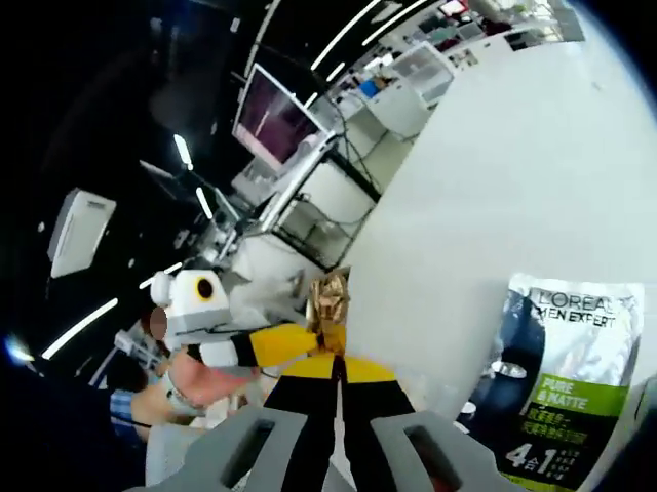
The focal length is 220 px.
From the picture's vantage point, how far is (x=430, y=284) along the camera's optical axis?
0.192 meters

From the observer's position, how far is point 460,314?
0.150m

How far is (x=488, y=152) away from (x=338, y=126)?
3461 mm

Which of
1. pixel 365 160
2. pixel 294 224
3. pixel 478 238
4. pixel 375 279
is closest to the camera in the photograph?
pixel 478 238

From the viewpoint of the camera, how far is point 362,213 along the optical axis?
212.3 cm

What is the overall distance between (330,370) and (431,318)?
0.381ft

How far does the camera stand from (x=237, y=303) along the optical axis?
135.5 centimetres

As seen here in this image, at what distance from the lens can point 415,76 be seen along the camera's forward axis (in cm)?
125.6

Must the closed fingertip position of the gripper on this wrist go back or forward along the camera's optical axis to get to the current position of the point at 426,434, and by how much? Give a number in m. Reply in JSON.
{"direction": "back", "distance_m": 0.083}

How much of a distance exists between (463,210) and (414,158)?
0.219m

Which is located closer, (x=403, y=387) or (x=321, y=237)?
(x=403, y=387)

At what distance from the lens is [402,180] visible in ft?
1.162

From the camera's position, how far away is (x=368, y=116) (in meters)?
3.008

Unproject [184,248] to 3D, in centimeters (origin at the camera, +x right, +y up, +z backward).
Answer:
(-326.7, 16.8, -366.9)

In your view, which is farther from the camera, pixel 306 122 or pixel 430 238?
pixel 306 122

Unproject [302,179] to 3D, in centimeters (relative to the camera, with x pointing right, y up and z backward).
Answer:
(-7.4, 14.5, -38.7)

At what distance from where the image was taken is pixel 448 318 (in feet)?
0.513

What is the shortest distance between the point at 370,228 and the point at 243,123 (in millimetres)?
511

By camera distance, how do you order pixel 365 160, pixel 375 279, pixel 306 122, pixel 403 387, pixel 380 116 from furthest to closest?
pixel 365 160, pixel 380 116, pixel 306 122, pixel 375 279, pixel 403 387

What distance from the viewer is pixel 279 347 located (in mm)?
137

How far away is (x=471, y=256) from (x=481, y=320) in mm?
63

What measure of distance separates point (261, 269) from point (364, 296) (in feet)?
4.608

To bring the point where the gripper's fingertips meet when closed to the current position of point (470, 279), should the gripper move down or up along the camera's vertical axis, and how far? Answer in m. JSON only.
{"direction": "up", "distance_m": 0.036}

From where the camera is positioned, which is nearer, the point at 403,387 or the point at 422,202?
the point at 403,387

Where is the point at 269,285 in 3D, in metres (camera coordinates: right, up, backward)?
(-0.526, -0.212, -1.523)

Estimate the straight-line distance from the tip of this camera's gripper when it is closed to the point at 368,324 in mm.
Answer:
97

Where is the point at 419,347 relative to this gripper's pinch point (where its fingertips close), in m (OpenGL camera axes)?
(0.053, -0.020, -0.032)
